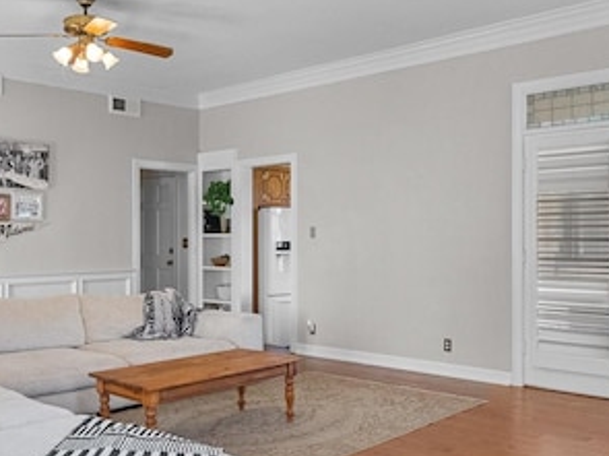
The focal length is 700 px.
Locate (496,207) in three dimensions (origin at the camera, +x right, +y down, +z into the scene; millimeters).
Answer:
(1557, -166, 5929)

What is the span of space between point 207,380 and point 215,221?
428 centimetres

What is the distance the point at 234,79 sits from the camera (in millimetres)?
7506

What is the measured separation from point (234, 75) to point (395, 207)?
2245mm

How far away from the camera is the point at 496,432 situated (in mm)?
4458

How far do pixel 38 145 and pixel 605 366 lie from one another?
536cm

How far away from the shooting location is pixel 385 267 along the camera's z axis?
6612 millimetres

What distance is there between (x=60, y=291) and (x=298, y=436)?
3575 mm

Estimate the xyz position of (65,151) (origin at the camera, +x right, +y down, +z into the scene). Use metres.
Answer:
(-2.46, -0.78, 6.97)

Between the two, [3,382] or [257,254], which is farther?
[257,254]

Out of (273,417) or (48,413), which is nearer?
(48,413)

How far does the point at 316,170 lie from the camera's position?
7.16 meters

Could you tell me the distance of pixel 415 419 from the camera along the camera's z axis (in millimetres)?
4698

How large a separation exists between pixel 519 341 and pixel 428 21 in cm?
266

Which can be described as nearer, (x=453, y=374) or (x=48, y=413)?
(x=48, y=413)

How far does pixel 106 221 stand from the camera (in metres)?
7.30

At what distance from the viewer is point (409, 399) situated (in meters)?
5.27

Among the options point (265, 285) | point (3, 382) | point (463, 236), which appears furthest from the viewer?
point (265, 285)

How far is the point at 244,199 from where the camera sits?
7.86m

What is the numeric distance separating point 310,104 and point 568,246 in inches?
115

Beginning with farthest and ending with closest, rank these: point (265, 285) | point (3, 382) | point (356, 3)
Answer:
point (265, 285) > point (356, 3) > point (3, 382)

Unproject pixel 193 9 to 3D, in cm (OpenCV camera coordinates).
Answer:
(-85, -164, 520)

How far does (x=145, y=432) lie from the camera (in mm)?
2810
